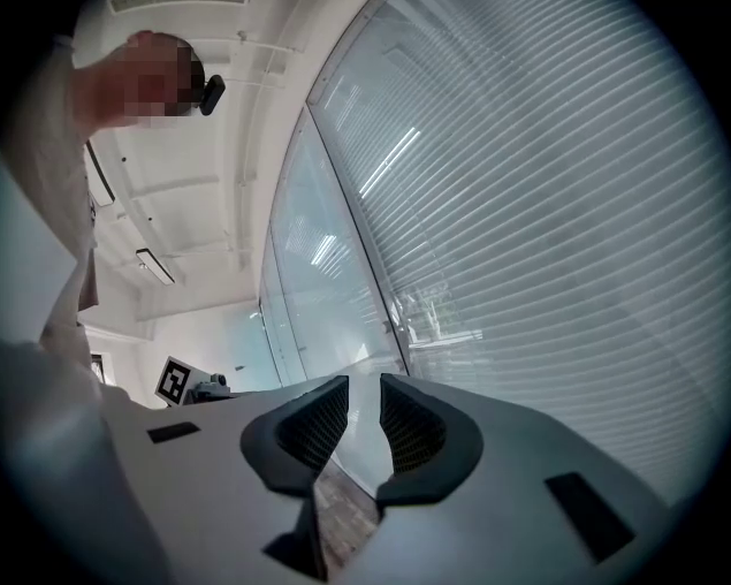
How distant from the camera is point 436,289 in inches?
14.44

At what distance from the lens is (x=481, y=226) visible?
0.269 m

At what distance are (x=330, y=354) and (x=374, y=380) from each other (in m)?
0.322

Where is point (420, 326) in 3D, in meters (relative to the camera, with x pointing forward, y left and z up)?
(0.413, -0.136, -0.084)

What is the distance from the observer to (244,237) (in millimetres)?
3099

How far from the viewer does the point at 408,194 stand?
0.375 meters

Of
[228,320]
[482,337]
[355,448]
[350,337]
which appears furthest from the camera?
[228,320]

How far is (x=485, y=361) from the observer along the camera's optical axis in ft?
0.973

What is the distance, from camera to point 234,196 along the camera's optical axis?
1.986 meters

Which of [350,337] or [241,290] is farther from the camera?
[241,290]

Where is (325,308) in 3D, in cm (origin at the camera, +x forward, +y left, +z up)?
(77.1, 18.2, -7.1)

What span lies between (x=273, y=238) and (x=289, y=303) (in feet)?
2.188

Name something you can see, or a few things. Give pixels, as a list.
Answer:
- blinds (550, 227)

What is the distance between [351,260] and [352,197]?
204mm

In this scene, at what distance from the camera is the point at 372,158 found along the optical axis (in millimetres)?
431

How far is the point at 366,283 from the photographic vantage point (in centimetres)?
50.3

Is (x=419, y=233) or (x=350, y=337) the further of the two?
(x=350, y=337)

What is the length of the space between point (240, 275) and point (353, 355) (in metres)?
4.729
